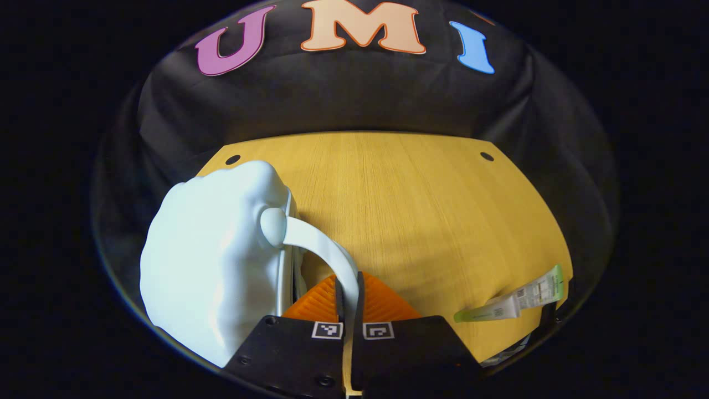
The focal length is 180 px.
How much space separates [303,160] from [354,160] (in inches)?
5.10

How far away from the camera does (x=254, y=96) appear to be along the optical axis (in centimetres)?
38.3

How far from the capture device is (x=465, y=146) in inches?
19.67

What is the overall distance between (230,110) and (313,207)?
504 mm

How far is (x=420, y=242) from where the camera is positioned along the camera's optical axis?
0.885 ft

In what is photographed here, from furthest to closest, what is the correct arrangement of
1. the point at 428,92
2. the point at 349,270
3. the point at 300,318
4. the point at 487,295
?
1. the point at 428,92
2. the point at 487,295
3. the point at 349,270
4. the point at 300,318

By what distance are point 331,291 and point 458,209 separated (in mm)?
310

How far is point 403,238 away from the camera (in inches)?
10.86

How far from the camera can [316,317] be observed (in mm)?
79

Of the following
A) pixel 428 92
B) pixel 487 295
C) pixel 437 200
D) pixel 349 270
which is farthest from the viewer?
pixel 428 92

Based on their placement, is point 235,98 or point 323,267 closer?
point 323,267

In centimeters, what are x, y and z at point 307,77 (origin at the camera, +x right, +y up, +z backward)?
(-13.1, 39.8, -36.2)

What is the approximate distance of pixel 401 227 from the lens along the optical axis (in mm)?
291

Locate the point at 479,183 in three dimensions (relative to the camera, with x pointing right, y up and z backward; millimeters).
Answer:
(322, 60, -371)

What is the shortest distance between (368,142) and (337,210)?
0.284 metres

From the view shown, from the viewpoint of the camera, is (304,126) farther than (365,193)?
Yes

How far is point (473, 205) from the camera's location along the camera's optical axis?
12.68 inches

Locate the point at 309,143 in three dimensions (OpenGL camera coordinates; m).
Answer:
(-0.130, 0.201, -0.484)

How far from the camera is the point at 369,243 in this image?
0.888 feet

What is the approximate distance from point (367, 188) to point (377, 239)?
12.7 centimetres

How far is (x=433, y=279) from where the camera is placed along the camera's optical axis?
224 millimetres

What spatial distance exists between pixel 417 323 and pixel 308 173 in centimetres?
38.2

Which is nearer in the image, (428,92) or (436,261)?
(436,261)
